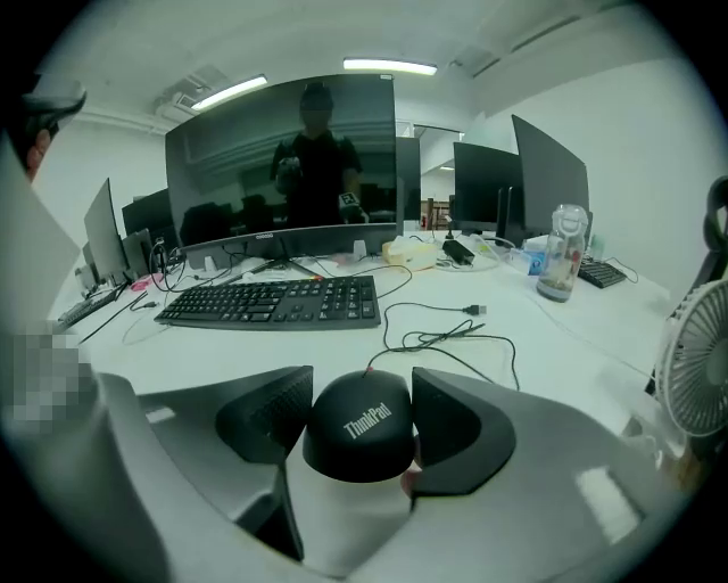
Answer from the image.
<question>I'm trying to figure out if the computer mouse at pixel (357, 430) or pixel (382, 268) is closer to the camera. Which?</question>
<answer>The computer mouse at pixel (357, 430)</answer>
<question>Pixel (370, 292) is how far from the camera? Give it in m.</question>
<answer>About 0.267 m</answer>
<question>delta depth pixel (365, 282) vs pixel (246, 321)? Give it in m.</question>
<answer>About 0.077 m</answer>
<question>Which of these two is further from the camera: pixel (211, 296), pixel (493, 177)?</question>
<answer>Pixel (493, 177)</answer>
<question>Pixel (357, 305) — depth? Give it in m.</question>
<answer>About 0.238 m</answer>
